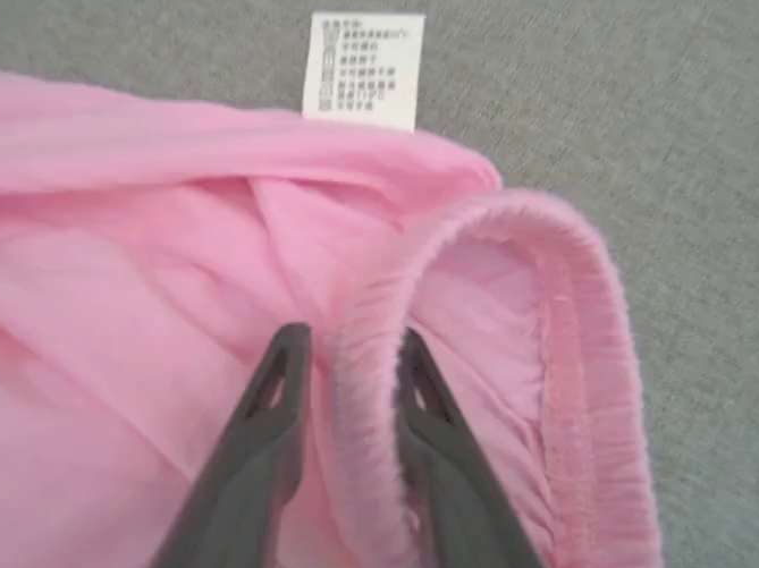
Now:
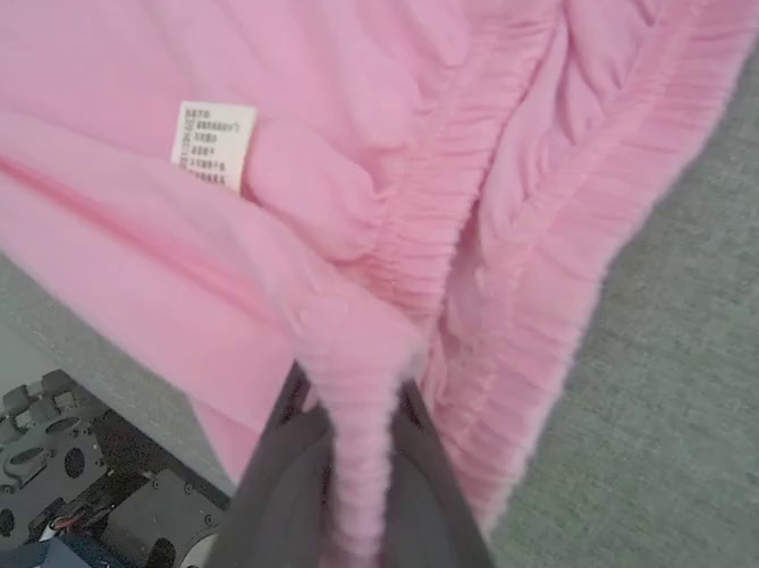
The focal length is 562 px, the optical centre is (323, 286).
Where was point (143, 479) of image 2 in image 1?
out of view
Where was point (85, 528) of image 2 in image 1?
out of view
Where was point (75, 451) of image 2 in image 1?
out of view
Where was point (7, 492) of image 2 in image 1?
out of view
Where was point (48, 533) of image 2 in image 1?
out of view
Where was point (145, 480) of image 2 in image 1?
out of view
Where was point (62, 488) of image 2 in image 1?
out of view
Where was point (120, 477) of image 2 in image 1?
out of view
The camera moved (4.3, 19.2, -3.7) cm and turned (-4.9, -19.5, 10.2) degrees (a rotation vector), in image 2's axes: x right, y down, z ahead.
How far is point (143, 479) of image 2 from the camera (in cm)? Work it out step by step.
In image 1: out of view, so can't triangulate
Depth by eye ≈ 49.6 cm
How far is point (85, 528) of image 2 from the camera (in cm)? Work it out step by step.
In image 1: out of view, so can't triangulate
Depth by eye ≈ 50.4 cm
